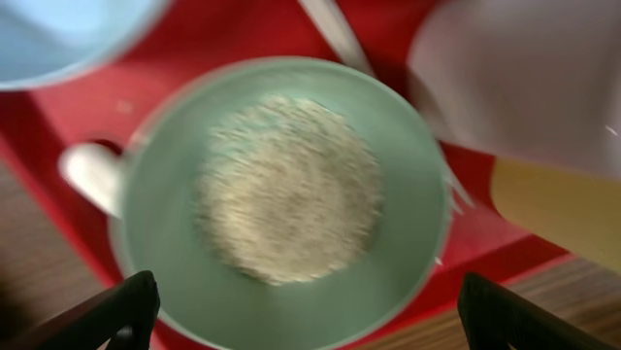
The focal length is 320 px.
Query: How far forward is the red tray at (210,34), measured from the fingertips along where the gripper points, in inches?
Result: 2.7 inches forward.
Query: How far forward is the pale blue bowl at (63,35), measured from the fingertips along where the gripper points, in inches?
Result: 2.3 inches forward.
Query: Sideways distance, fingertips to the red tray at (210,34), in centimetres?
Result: 4.0 centimetres to the left to line up with the red tray at (210,34).
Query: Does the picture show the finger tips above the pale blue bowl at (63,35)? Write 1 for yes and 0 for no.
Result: 0.
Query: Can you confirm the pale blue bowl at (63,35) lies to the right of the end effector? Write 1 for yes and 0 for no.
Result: 0
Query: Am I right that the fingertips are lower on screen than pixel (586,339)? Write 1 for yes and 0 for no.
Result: 0.
